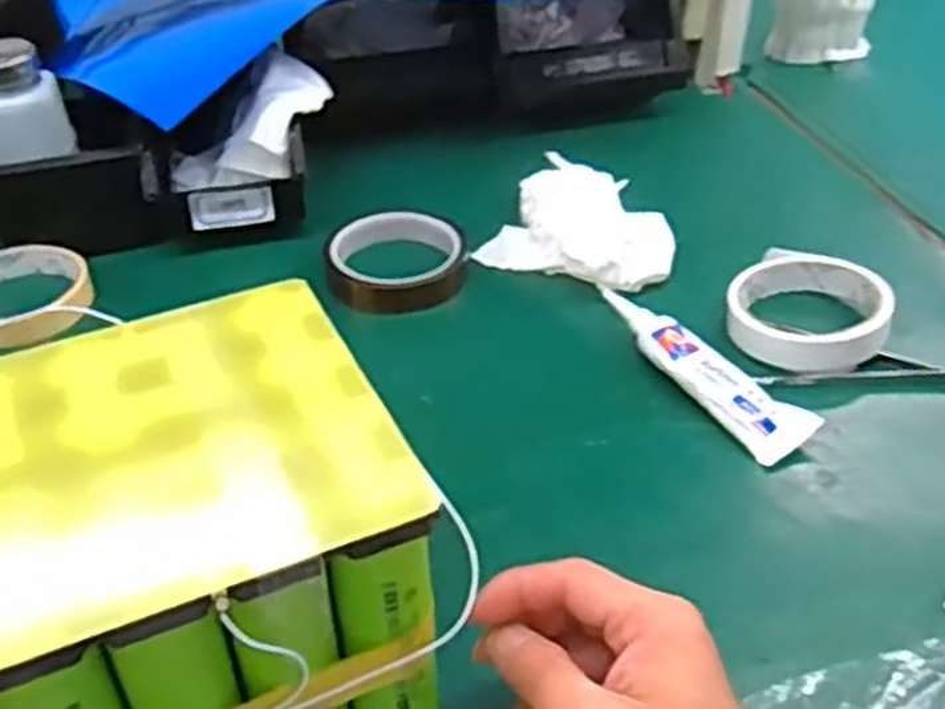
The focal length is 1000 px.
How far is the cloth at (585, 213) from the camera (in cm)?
66.4
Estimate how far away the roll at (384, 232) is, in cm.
65.1
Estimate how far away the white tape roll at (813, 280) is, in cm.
58.8
